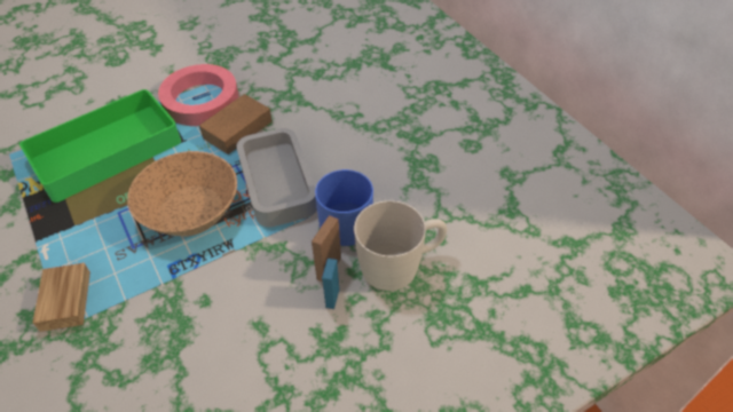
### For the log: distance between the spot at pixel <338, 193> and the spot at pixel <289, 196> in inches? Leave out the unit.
2.5

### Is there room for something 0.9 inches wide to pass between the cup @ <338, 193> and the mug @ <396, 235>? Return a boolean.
False

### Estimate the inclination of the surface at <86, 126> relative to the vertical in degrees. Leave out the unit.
1

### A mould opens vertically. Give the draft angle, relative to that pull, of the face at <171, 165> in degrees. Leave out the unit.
29

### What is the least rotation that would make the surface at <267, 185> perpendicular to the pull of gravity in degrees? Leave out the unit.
0

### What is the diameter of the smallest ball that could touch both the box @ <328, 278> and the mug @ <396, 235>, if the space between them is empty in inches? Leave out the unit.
1.0

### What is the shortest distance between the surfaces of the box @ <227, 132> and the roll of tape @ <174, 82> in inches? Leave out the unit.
0.3

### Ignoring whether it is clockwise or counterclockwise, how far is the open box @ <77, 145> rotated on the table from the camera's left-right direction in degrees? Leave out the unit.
37

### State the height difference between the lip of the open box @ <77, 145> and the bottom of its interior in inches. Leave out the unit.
1.2

